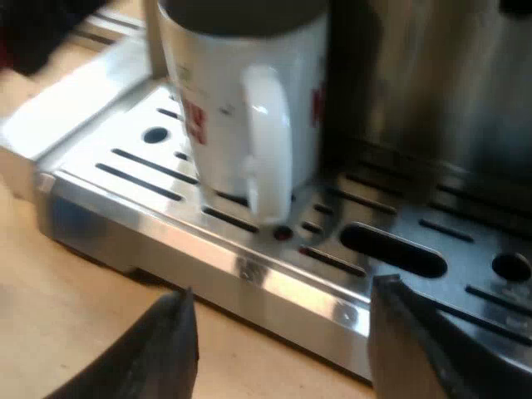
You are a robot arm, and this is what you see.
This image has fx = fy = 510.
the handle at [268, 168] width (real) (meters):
0.018
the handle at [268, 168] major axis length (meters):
0.072
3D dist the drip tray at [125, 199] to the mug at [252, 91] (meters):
0.118
